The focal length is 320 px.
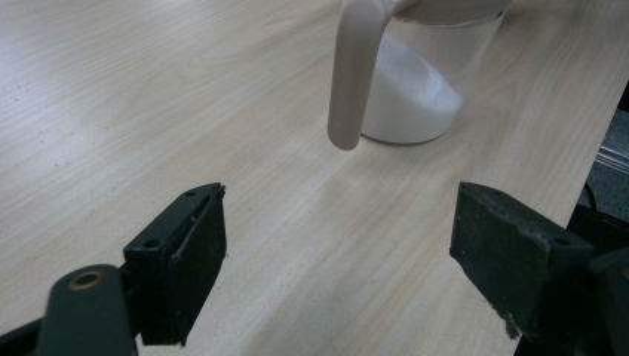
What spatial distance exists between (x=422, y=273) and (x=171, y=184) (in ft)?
0.458

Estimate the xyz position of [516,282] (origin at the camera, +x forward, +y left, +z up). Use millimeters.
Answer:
(71, -45, -23)

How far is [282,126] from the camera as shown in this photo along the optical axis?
0.208m

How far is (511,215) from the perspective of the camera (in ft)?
0.245

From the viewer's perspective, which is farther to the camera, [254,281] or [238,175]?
[238,175]

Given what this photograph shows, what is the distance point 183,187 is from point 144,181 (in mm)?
23

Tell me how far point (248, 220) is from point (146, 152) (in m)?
0.082

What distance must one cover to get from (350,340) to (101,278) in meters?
0.101

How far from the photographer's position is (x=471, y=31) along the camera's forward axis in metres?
0.146

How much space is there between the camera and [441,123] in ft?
0.640

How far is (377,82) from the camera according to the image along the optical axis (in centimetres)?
16.8

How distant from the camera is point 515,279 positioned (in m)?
0.072

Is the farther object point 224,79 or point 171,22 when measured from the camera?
point 171,22

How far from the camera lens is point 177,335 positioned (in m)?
0.069

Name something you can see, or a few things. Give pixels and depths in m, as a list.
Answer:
- jar [414, 95]: 0.173 m

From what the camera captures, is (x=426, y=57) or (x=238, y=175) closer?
(x=426, y=57)

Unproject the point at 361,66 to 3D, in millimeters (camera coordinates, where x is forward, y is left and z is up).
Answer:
(130, -19, 45)

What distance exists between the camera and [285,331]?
0.134 m
